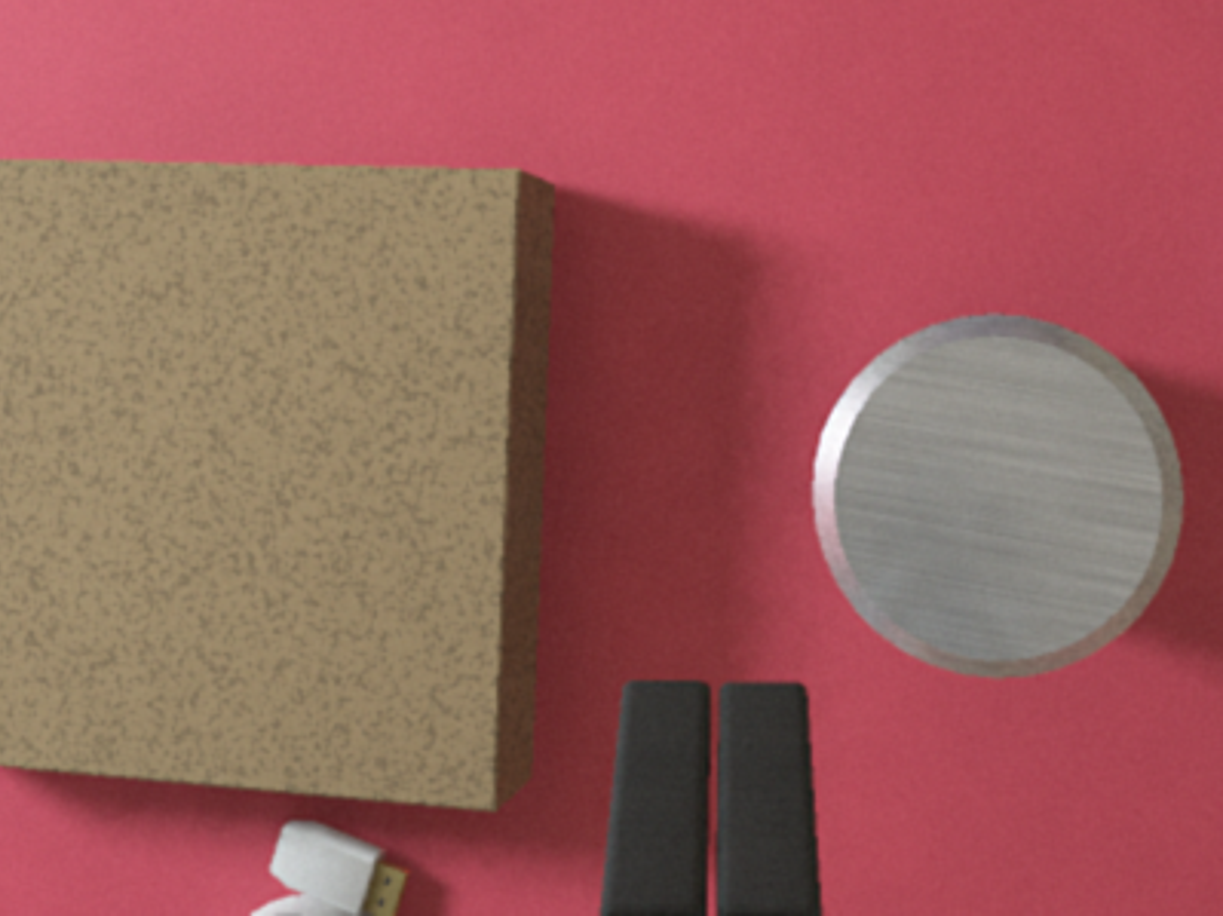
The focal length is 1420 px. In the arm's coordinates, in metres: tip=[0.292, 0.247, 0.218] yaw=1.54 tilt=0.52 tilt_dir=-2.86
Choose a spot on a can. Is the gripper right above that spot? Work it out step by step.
Can: at (997, 494)
Going straight down, the gripper lands at: (865, 513)
Offset right in the picture ≈ 0.032 m
Offset up in the picture ≈ 0.017 m
Picture right, in the arm's axes = (cos(yaw), sin(yaw)) = (cos(1.54), sin(1.54)) = (0.031, 1.000)
Picture up, in the arm's axes = (-sin(yaw), cos(yaw)) = (-1.000, 0.031)
Move = offset right · picture right + offset up · picture up = 0.032 · (0.031, 1.000) + 0.017 · (-1.000, 0.031) = (-0.016, 0.033) m
Target = tip + move = (0.292, 0.247) + (-0.016, 0.033) = (0.276, 0.280) m
Distance to move = √((-0.016)² + 0.033²) = 0.037 m
Lined up (within 0.02 m)? 0.037 ≥ 0.02, so no
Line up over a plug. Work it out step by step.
Plug: at (338, 868)
Going straight down, the gripper lands at: (865, 513)
Offset right in the picture ≈ -0.143 m
Offset up in the picture ≈ -0.103 m
Picture right, in the arm's axes = (cos(yaw), sin(yaw)) = (cos(1.54), sin(1.54)) = (0.031, 1.000)
Picture up, in the arm's axes = (-sin(yaw), cos(yaw)) = (-1.000, 0.031)
Move = offset right · picture right + offset up · picture up = -0.143 · (0.031, 1.000) + (-0.103) · (-1.000, 0.031) = (0.099, -0.146) m
Target = tip + move = (0.292, 0.247) + (0.099, -0.146) = (0.391, 0.101) m
Distance to move = √(0.099² + (-0.146)²) = 0.176 m
Lined up to begin with (within 0.02 m)? 0.176 ≥ 0.02, so no
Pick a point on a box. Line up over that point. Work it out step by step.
Box: at (206, 473)
Going straight down, the gripper lands at: (865, 513)
Offset right in the picture ≈ -0.171 m
Offset up in the picture ≈ 0.007 m
Picture right, in the arm's axes = (cos(yaw), sin(yaw)) = (cos(1.54), sin(1.54)) = (0.031, 1.000)
Picture up, in the arm's axes = (-sin(yaw), cos(yaw)) = (-1.000, 0.031)
Move = offset right · picture right + offset up · picture up = -0.171 · (0.031, 1.000) + 0.007 · (-1.000, 0.031) = (-0.012, -0.171) m
Target = tip + move = (0.292, 0.247) + (-0.012, -0.171) = (0.280, 0.076) m
Distance to move = √((-0.012)² + (-0.171)²) = 0.171 m
Lined up to begin with (within 0.02 m)? 0.171 ≥ 0.02, so no
